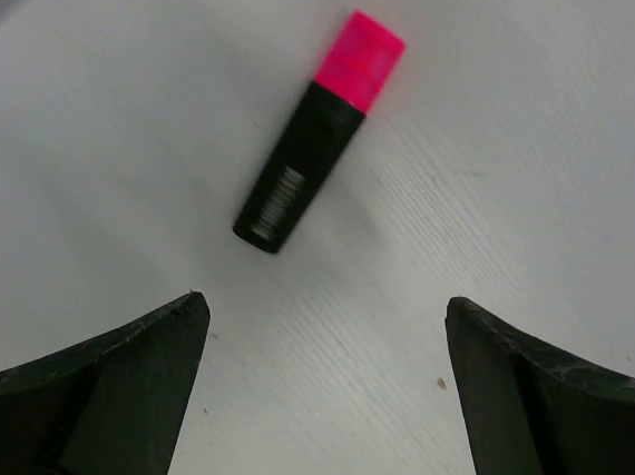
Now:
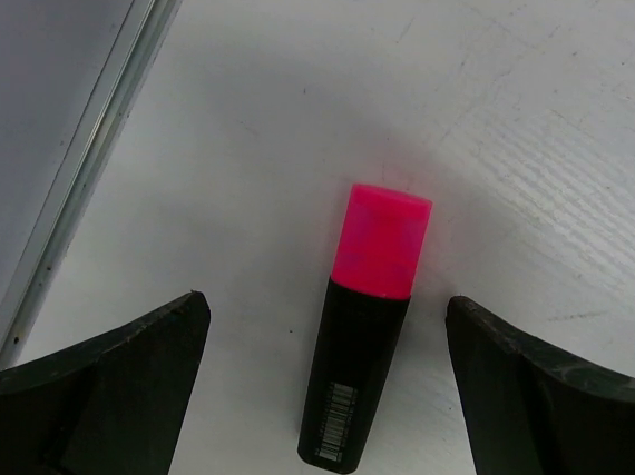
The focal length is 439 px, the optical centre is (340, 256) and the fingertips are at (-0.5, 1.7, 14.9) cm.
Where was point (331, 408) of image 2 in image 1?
[278, 190]
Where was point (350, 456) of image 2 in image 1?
[279, 237]
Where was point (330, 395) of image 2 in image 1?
[281, 178]
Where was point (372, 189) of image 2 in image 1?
[369, 17]
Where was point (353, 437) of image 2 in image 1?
[287, 220]
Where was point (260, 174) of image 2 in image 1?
out of view
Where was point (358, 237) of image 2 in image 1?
[346, 50]
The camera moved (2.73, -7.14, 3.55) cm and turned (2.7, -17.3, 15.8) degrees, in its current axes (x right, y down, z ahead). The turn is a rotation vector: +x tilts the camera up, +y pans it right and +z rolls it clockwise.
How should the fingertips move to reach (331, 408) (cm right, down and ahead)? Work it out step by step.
In image 1: (278, 190)
Lens distortion: small
Without the rotation = (278, 190) rotated by (-2.7, 17.3, -15.8) degrees = (397, 212)
Parallax in y = 212 − 408 = -196 px
Pixels from centre = 212 − 256 = -44 px
Depth = (focal length × move down − pixels from centre × move ahead) / parallax = (439 × (-7.14) − (-44) × 3.55) / (-196) = (-3134.46 − (-156.2)) / (-196) = -2978.26 / (-196) = 15.2 cm
Right of the camera = (x − centre x) × depth / focal length = (331 − 340) × 15.2 / 439 = -0.3 cm
Down from the camera = (y − centre y) × depth / focal length = (408 − 256) × 15.2 / 439 = 5.3 cm
From the fingertips = (right, down, depth) − fingertips = (-0.3, 5.3, 15.2) − (-0.5, 1.7, 14.9) = (0.2, 3.6, 0.3) cm
Between the fingers? no
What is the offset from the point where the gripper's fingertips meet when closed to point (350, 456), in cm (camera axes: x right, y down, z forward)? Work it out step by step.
In image 1: (279, 237)
Lens distortion: small
Without the rotation = (279, 237) rotated by (-2.7, 17.3, -15.8) degrees = (411, 257)
Parallax in y = 257 − 456 = -199 px
Pixels from centre = 257 − 256 = 1 px
Depth = (focal length × move down − pixels from centre × move ahead) / parallax = (439 × (-7.14) − 1 × 3.55) / (-199) = (-3134.46 − 3.55) / (-199) = -3138.01 / (-199) = 15.8 cm
Right of the camera = (x − centre x) × depth / focal length = (350 − 340) × 15.8 / 439 = 0.4 cm
Down from the camera = (y − centre y) × depth / focal length = (456 − 256) × 15.8 / 439 = 7.2 cm
From the fingertips = (right, down, depth) − fingertips = (0.4, 7.2, 15.8) − (-0.5, 1.7, 14.9) = (0.9, 5.5, 0.9) cm
Between the fingers? no
